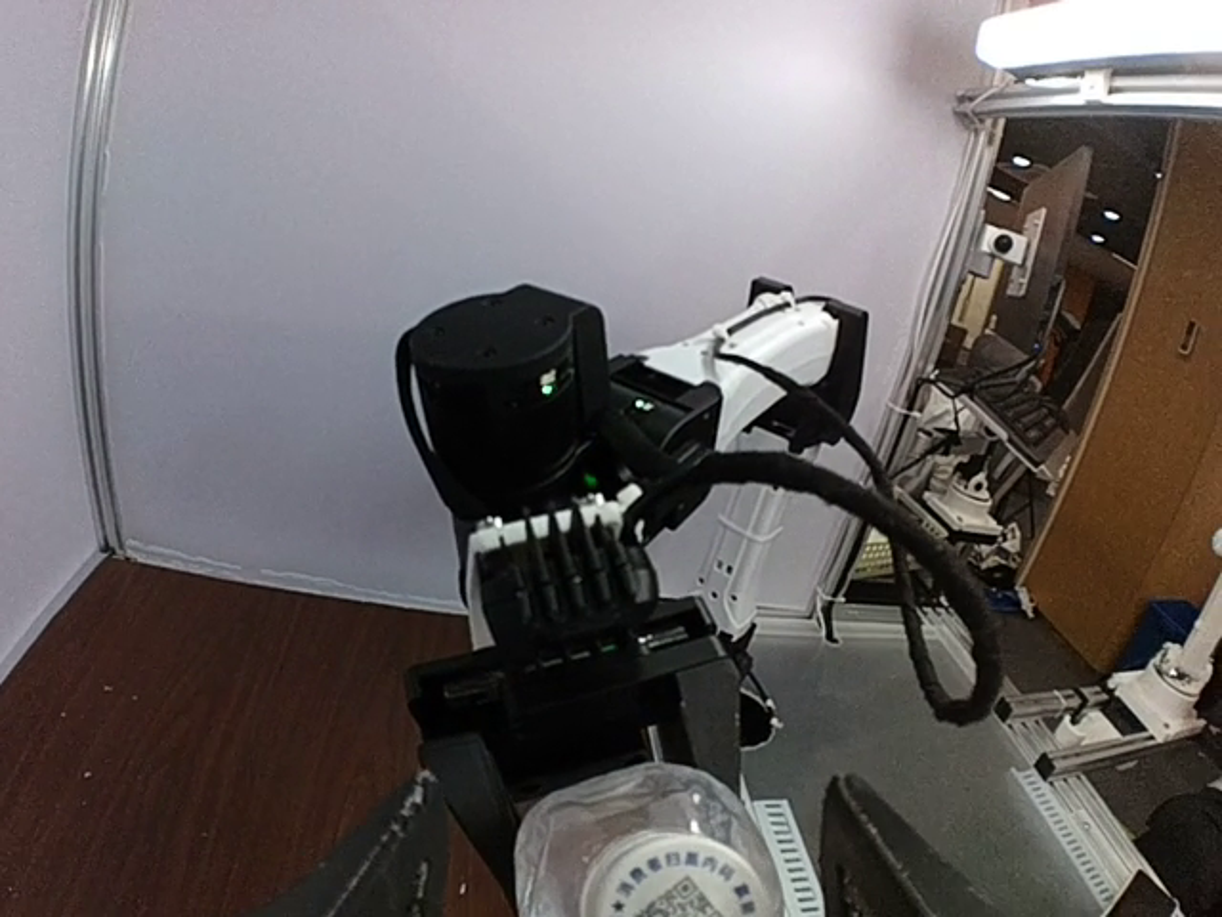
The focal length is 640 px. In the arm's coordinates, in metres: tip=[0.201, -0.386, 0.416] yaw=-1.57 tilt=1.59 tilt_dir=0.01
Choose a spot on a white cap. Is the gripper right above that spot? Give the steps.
White cap: at (655, 868)
Spot straight below the gripper: (624, 844)
Gap right in the image ≈ 0.004 m
Gap up in the image ≈ -0.008 m
Image right, in the arm's axes = (cos(yaw), sin(yaw)) = (cos(-1.57), sin(-1.57)) = (0.001, -1.000)
Image up, in the arm's axes = (-sin(yaw), cos(yaw)) = (1.000, 0.001)
Move = gap right × image right + gap up × image up = 0.004 × (0.001, -1.000) + (-0.008) × (1.000, 0.001) = (-0.008, -0.004) m
Goal = tip + move = (0.201, -0.386) + (-0.008, -0.004) = (0.193, -0.390) m
Distance to move = √((-0.008)² + (-0.004)²) = 0.009 m
Lined up (within 0.02 m)? 0.009 < 0.02, so yes
